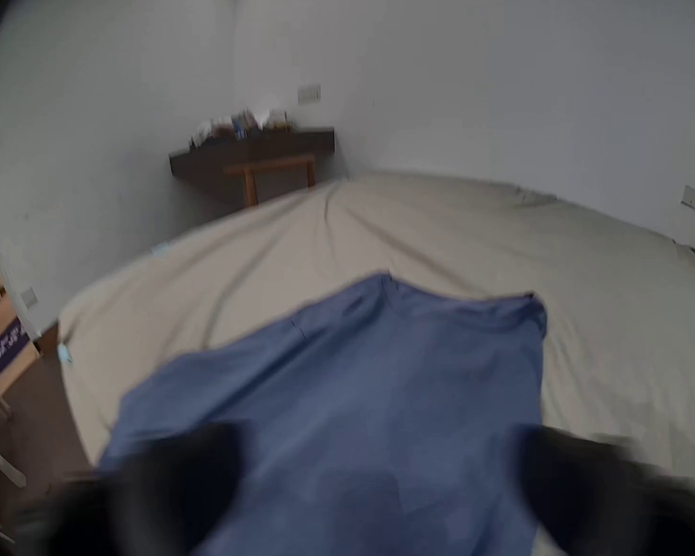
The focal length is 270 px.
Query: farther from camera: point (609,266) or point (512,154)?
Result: Point (512,154).
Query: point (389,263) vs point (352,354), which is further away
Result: Point (389,263).
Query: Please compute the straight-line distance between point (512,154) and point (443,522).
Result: 1367 millimeters.
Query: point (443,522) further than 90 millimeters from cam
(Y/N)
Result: Y.
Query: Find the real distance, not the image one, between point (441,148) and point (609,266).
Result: 1016 millimeters.
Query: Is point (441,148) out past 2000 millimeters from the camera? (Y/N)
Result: N.
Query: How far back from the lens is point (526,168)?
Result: 1011 millimeters.
